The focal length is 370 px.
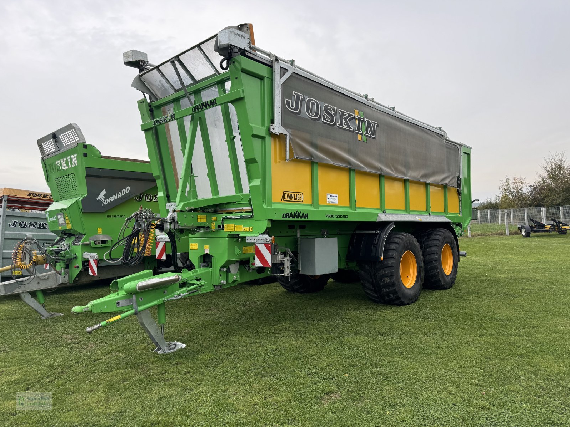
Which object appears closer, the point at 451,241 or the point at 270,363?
the point at 270,363

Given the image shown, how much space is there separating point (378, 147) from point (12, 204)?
8.02 metres

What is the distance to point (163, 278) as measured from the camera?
3.55 meters

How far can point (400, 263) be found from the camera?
18.6ft

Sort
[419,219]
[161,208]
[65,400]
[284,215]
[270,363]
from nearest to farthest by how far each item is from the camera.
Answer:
[65,400], [270,363], [284,215], [161,208], [419,219]

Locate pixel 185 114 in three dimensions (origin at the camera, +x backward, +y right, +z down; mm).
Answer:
(-4515, -1219, -1218)

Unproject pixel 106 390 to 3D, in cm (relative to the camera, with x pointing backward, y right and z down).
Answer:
(-305, -148, 147)

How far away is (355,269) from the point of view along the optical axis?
6.20 meters

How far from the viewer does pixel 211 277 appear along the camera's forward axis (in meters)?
4.15

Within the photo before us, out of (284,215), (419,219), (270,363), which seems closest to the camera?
(270,363)

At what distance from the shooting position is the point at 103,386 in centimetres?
313

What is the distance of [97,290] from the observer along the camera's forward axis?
7904mm

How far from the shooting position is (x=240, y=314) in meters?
5.36

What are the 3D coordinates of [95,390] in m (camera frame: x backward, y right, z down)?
(-3.06, -1.57, 1.47)

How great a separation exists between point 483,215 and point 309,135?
26.6m

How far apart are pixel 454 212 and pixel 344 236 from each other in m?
3.59

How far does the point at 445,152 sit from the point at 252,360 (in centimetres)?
597

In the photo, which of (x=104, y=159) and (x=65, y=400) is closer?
(x=65, y=400)

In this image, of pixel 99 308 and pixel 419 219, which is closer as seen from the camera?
pixel 99 308

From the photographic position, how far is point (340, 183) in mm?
5027

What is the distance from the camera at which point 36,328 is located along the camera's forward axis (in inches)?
196

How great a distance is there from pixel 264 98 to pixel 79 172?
432cm

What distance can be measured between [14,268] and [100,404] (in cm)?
398
